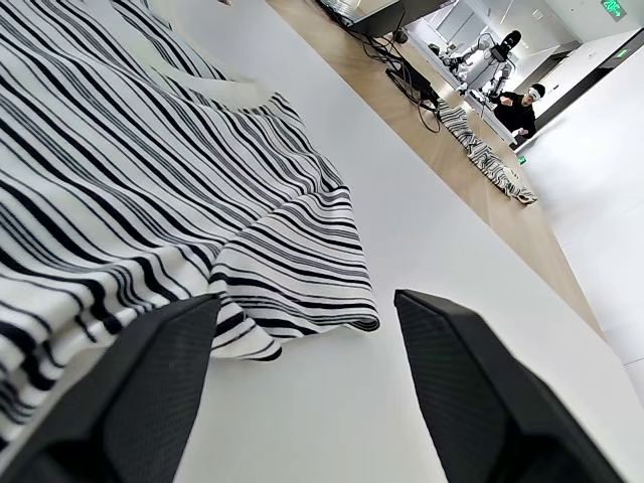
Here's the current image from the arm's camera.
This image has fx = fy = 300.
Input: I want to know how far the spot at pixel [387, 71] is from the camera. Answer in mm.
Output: 649 millimetres
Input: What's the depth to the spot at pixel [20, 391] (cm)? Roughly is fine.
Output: 7 centimetres
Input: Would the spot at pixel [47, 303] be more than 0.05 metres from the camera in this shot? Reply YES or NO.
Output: YES
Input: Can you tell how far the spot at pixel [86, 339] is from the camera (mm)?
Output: 81 millimetres
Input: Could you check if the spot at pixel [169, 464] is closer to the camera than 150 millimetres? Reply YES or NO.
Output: YES
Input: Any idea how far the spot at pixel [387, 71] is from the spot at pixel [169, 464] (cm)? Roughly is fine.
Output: 76 centimetres
